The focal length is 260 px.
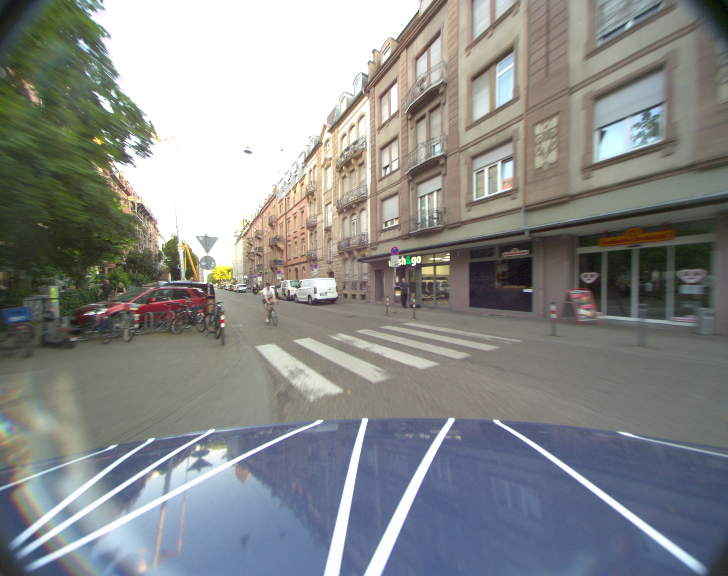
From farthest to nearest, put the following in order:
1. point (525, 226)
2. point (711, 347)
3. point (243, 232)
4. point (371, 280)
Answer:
point (243, 232) → point (371, 280) → point (525, 226) → point (711, 347)

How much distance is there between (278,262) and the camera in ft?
135

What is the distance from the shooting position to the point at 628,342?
6.22 m

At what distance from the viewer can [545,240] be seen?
9037mm

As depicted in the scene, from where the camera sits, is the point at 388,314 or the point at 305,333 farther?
the point at 388,314

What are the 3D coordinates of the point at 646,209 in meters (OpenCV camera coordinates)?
(7.75, -2.25, 7.06)

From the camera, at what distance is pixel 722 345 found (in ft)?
18.6

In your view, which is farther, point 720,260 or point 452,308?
point 452,308

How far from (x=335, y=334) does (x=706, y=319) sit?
9522 mm

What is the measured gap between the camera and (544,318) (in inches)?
359

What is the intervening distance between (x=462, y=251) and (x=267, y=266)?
43.5 meters

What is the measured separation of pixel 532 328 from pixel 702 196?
195 inches

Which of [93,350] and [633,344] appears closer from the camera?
[633,344]

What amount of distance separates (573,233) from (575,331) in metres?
2.96

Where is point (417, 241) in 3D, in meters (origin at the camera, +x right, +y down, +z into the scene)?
(2.99, -2.81, 14.61)

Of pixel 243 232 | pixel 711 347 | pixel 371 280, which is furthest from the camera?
pixel 243 232

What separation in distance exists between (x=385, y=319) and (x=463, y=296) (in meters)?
3.92

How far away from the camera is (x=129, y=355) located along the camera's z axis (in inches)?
242

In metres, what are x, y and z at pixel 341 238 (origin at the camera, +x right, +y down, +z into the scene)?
(-2.16, -4.63, 22.61)

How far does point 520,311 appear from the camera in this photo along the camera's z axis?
9851mm

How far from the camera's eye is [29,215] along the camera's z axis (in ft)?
16.7

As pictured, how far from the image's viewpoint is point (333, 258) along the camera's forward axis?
24811 millimetres

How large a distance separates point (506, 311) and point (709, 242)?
5.30m
